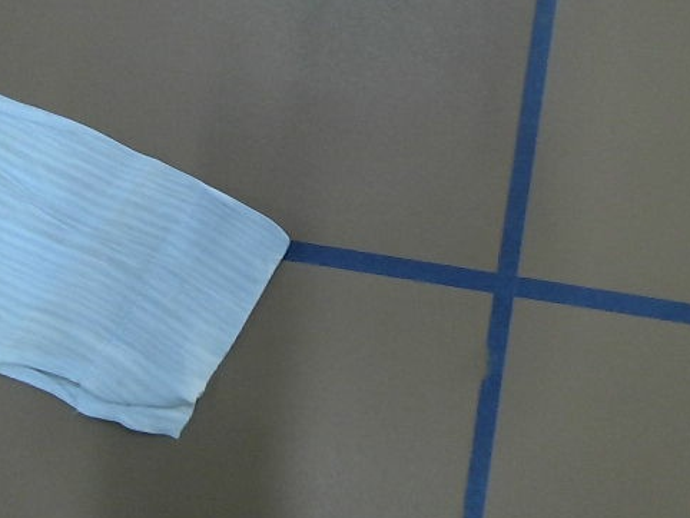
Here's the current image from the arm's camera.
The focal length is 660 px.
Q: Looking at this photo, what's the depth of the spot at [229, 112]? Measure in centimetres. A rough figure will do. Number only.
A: 31
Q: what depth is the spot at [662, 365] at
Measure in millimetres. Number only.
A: 319
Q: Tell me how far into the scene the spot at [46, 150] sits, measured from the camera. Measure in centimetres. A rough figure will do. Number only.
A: 31
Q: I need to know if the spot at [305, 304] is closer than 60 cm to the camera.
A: yes
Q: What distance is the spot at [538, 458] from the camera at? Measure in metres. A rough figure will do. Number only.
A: 0.32
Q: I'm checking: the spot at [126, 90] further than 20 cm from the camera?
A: yes
